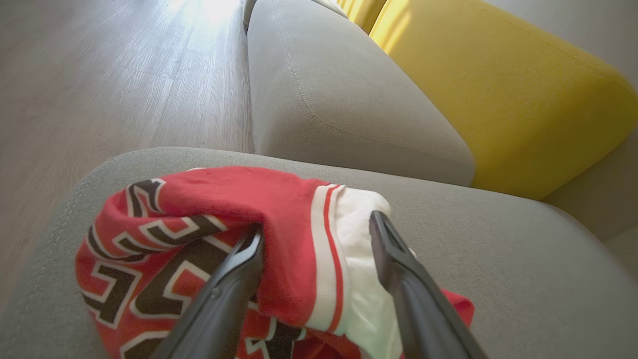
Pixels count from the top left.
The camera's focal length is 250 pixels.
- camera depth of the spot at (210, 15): 155.1 centimeters.
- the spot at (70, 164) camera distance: 56.6 centimeters.
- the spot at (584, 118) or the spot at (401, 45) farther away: The spot at (401, 45).
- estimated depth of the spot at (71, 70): 77.1 centimeters.
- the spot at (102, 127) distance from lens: 67.3 centimeters.
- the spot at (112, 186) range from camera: 22.1 centimeters.
